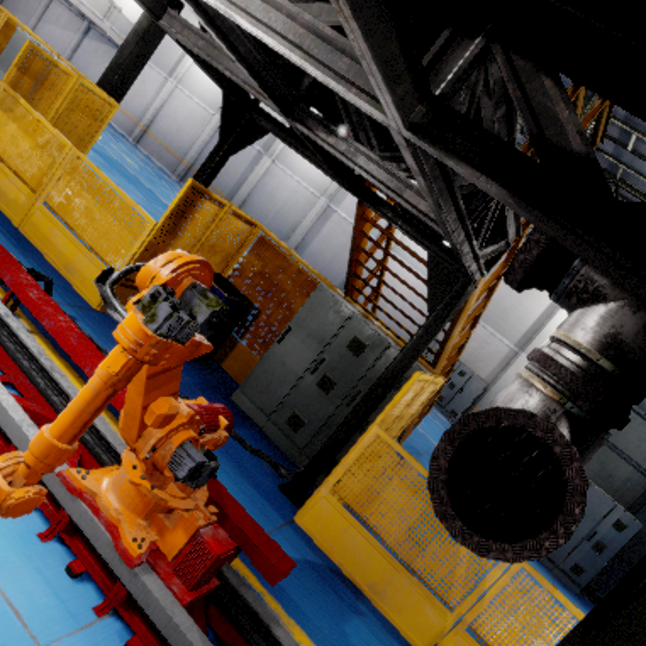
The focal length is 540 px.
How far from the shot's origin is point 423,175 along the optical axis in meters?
3.19

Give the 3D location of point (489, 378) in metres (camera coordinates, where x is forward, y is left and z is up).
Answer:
(23.00, -7.20, -2.44)

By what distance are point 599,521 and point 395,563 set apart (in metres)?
8.53

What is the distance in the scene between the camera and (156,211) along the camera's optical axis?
17897 millimetres

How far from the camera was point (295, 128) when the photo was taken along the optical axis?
5366 mm

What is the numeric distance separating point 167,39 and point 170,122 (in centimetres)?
494

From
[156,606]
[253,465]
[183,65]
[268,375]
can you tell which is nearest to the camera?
[156,606]

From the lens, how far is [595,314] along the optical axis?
2366 mm

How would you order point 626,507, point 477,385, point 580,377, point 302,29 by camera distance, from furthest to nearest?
1. point 477,385
2. point 626,507
3. point 302,29
4. point 580,377

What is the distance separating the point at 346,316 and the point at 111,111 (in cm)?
652

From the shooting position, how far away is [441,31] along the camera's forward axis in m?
2.73

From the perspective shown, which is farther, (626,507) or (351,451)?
(626,507)

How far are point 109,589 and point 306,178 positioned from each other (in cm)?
2551

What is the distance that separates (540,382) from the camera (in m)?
2.40

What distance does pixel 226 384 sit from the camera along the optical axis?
858 cm

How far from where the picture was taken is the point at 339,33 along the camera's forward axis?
2.92 metres

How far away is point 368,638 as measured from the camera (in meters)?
5.14

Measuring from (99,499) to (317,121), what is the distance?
3688 mm

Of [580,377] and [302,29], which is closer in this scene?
[580,377]

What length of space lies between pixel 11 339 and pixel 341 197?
22.8 meters

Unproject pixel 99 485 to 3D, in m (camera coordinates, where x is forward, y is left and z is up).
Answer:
(3.73, 1.53, -1.13)

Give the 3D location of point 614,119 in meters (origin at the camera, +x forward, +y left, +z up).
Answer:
(12.84, -6.91, 4.78)

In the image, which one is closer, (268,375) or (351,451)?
(351,451)
